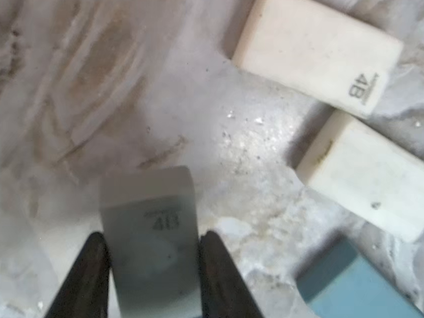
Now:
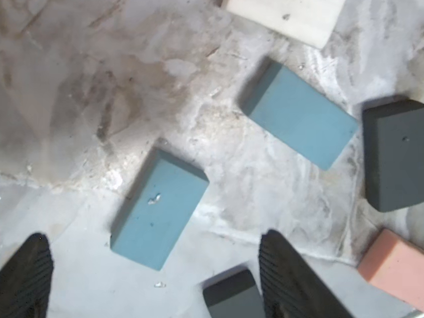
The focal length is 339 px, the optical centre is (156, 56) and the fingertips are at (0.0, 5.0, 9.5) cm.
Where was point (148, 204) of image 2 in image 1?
out of view
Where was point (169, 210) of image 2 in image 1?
out of view
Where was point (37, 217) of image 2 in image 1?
out of view
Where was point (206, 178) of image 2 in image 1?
out of view
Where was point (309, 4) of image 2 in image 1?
[405, 196]
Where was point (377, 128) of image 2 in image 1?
out of view
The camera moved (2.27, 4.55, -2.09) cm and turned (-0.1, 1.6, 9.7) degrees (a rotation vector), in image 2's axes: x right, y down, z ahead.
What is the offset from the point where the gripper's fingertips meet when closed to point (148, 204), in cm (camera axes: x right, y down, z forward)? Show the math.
In image 1: out of view, so can't triangulate
Depth by eye ≈ 14.0 cm
Right of the camera ≈ -0.3 cm
Down from the camera ≈ 5.7 cm
Offset = (right, down, depth) − fingertips = (-0.3, 5.7, 14.0) − (0.0, 5.0, 9.5) = (-0.3, 0.7, 4.5) cm
Between the fingers? no
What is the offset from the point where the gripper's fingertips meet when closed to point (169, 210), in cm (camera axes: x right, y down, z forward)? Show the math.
In image 1: out of view, so can't triangulate
Depth by eye ≈ 14.1 cm
Right of the camera ≈ 0.6 cm
Down from the camera ≈ 6.0 cm
Offset = (right, down, depth) − fingertips = (0.6, 6.0, 14.1) − (0.0, 5.0, 9.5) = (0.6, 1.0, 4.6) cm
Between the fingers? no
